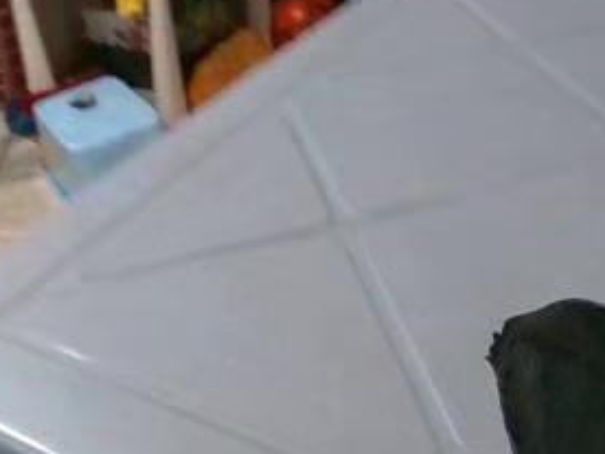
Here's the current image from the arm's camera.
From where the picture was taken, the spot at <424, 233> is about 30 centimeters away.
A string stretched from the spot at <575, 82> to the spot at <424, 233> would measure 14 centimeters.
In camera coordinates, the spot at <318, 376> has a depth of 24 centimeters.
